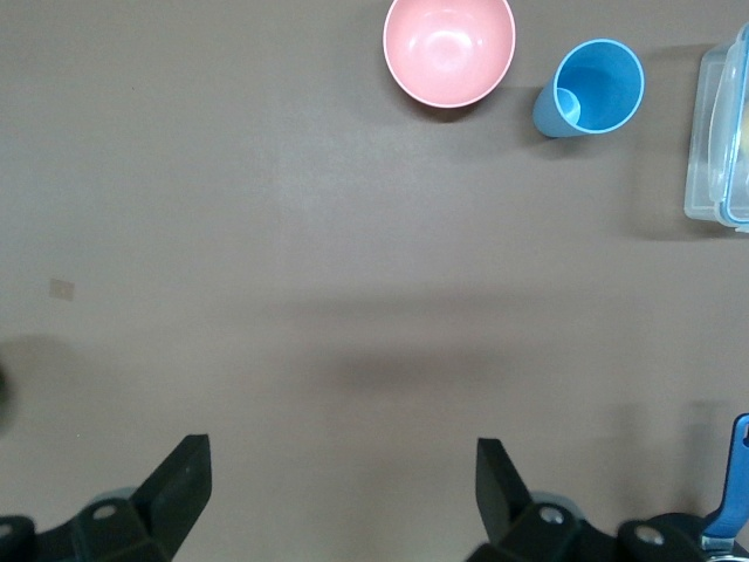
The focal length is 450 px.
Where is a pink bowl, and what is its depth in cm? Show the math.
Pixel: (448, 47)
Edges: (385, 53), (513, 53)
Apparent size = 513 - 385 = 128 px
True size: about 13.4 cm
Distance from the camera = focal length * true size / apparent size = 450 * 13.4 / 128 = 47.1 cm
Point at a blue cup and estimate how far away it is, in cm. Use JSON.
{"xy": [593, 93], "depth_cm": 48.7}
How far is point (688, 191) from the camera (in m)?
0.527
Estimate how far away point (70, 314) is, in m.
0.565
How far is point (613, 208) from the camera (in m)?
0.536
